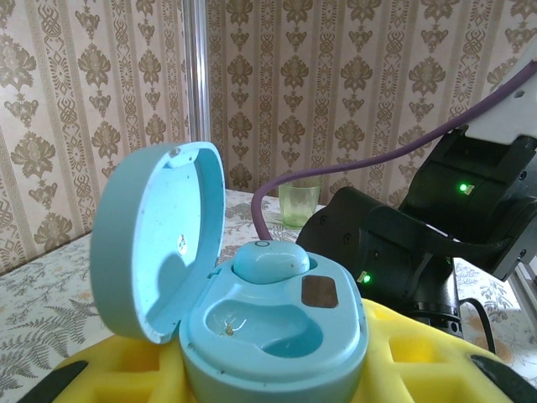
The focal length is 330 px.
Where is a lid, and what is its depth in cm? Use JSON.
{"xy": [159, 222], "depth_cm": 8.8}
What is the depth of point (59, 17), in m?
0.518
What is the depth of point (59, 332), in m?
0.379
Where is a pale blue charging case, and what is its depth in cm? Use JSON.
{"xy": [284, 340], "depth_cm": 7.2}
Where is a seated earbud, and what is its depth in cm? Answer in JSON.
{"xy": [263, 262], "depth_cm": 9.3}
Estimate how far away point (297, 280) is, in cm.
9.0
